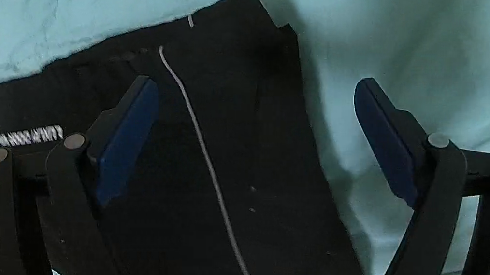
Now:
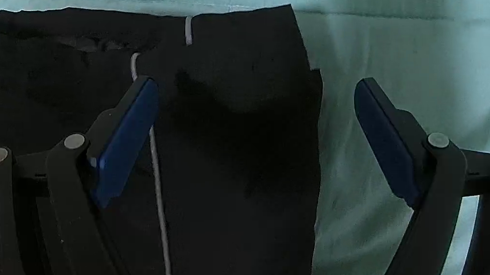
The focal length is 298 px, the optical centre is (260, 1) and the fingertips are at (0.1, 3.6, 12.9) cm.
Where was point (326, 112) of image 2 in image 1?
[306, 56]
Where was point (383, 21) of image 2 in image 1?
out of view
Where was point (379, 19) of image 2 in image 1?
out of view
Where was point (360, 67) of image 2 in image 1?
[321, 17]
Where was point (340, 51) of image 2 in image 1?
[303, 8]
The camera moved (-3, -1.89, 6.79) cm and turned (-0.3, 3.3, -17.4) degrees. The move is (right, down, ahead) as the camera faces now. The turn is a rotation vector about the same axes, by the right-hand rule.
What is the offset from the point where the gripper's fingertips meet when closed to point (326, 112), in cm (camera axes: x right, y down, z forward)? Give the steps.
In image 1: (306, 56)
Lens distortion: too large to triangulate
Estimated depth ≈ 18.9 cm
Right of the camera ≈ 4.5 cm
Down from the camera ≈ 7.5 cm
From the fingertips = (right, down, depth) - fingertips = (4.5, 7.5, 18.9) - (0.1, 3.6, 12.9) = (4.4, 3.9, 6.0) cm
Between the fingers? no
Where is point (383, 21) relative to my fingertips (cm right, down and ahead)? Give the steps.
In image 1: out of view, so can't triangulate
Estimated depth ≈ 19.6 cm
Right of the camera ≈ 8.7 cm
Down from the camera ≈ 1.4 cm
From the fingertips = (right, down, depth) - fingertips = (8.7, 1.4, 19.6) - (0.1, 3.6, 12.9) = (8.6, -2.2, 6.7) cm
Between the fingers? no
